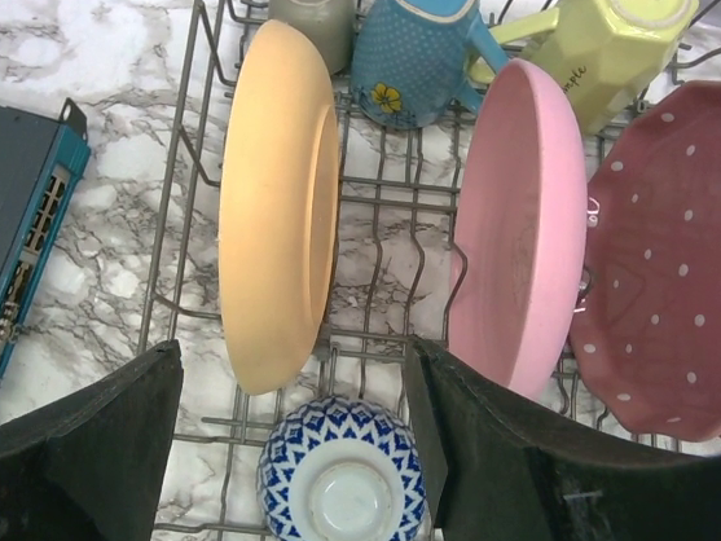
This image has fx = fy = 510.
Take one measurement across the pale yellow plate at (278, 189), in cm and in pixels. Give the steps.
Real span: about 17.0 cm
Edges: (266, 391), (290, 28)
Apparent span = sqrt((290 - 266)^2 + (391 - 28)^2) = 364 px
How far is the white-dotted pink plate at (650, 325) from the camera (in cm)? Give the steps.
Real span: about 19.1 cm
Edges: (648, 111), (648, 431)
Apparent span = 431 - 111 = 320 px
Distance = focal length * real span / apparent span = 510 * 19.1 / 320 = 30.4 cm
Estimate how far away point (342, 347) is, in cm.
37.2
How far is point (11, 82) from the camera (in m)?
0.405
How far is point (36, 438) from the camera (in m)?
0.081
